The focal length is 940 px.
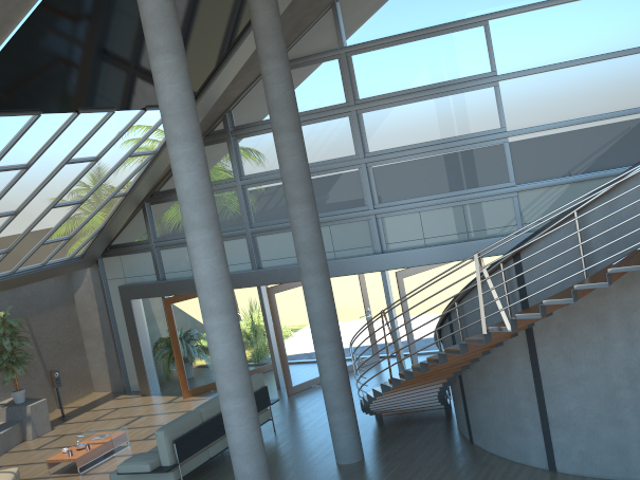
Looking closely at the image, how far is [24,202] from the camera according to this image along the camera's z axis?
14.8m

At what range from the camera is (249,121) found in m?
16.8

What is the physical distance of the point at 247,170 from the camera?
55.9ft

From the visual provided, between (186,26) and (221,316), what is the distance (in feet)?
15.8

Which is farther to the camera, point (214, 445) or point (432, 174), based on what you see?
point (432, 174)

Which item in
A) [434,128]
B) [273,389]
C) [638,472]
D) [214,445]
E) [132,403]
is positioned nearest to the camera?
[638,472]

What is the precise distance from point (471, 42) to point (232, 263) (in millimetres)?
6021

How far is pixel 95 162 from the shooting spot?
15084 mm

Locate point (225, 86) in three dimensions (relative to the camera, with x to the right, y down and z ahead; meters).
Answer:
(-1.54, -2.53, 15.59)

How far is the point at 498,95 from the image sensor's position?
14776mm

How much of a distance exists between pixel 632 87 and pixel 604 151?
106cm

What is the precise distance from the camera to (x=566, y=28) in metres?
14.3

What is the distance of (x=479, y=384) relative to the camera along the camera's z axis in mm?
11476

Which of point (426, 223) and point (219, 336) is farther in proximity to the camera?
point (426, 223)

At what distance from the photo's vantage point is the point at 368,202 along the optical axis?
15888mm

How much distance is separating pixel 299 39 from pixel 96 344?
825cm

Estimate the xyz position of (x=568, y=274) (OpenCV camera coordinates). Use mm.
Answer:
(2647, 366, 9847)

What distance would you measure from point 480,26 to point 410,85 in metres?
1.46

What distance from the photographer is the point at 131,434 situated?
1620cm

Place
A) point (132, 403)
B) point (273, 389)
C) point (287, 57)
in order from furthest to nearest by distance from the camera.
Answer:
1. point (132, 403)
2. point (273, 389)
3. point (287, 57)

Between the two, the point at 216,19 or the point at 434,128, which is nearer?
the point at 216,19

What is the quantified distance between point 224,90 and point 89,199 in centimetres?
301

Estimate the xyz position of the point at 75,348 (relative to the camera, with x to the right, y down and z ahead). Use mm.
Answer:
(-5153, 2297, 20179)
